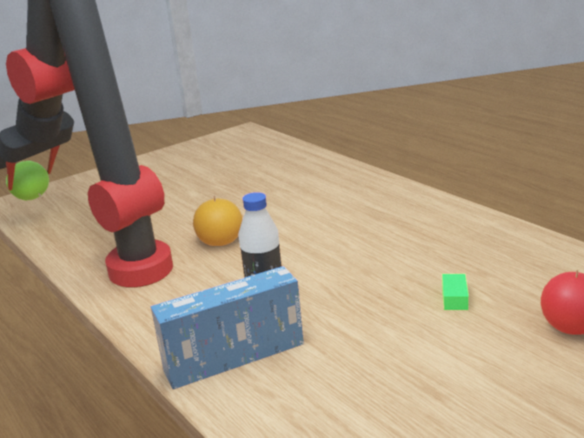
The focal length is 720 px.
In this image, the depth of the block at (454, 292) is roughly 94.3 cm.
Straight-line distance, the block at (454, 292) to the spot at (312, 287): 20.4 cm.
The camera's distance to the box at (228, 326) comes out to 84.5 cm.
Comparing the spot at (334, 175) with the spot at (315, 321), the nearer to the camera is the spot at (315, 321).
